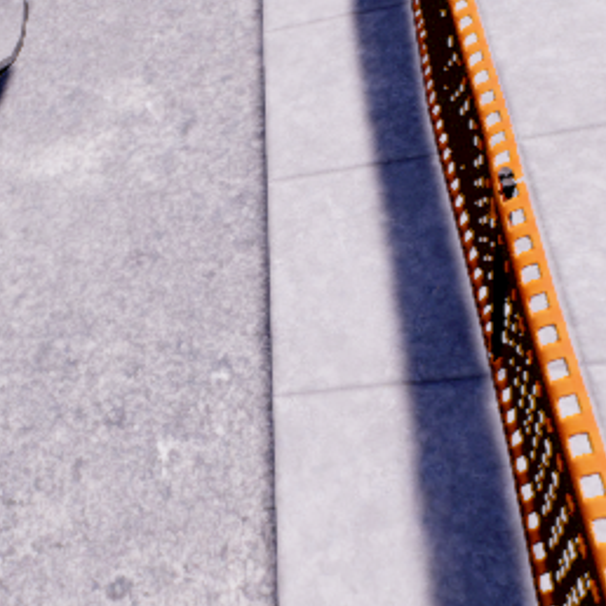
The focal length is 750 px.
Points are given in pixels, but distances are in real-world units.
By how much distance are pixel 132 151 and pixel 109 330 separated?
1.28 metres

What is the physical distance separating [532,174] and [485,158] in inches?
54.6

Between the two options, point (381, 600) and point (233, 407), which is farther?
point (233, 407)

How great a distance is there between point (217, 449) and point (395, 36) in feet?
8.54

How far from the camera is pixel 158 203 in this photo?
4.22 m

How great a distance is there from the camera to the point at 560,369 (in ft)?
10.3

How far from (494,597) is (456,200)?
1789 millimetres

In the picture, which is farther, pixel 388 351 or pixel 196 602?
pixel 388 351

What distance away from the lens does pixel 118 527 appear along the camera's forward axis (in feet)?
10.6

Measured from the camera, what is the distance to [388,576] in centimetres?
281

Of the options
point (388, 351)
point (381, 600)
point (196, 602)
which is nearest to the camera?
point (381, 600)

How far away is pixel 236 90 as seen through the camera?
463 cm

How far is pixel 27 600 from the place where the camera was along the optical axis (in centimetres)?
311

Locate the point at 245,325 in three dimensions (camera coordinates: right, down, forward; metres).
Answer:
(-0.30, 0.11, 3.68)

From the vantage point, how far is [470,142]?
9.98 feet

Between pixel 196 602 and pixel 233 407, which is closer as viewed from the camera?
pixel 196 602

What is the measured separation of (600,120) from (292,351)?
1876 mm

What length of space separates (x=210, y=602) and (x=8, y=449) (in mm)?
1271

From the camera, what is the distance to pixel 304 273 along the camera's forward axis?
3.61 m

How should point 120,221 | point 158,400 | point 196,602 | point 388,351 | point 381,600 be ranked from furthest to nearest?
1. point 120,221
2. point 158,400
3. point 388,351
4. point 196,602
5. point 381,600

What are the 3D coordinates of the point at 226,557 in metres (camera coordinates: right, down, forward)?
(-0.33, 1.04, 3.08)

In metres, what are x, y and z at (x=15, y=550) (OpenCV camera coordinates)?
(-1.29, 1.10, 3.23)

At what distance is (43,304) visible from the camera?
397 cm
